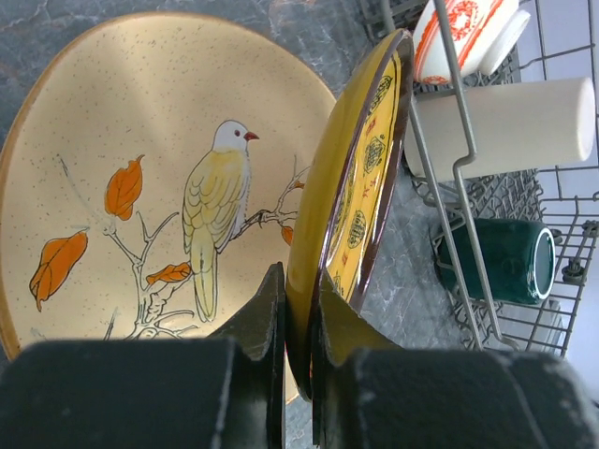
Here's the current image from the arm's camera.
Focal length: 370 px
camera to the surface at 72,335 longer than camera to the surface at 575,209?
no

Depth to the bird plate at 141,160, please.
about 16 cm

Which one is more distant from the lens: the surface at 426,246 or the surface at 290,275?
the surface at 426,246

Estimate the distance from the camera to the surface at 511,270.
about 33 cm

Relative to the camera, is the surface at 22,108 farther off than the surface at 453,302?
no

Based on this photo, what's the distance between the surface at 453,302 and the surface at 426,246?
about 9 cm

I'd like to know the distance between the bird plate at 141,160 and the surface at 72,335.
about 7 cm

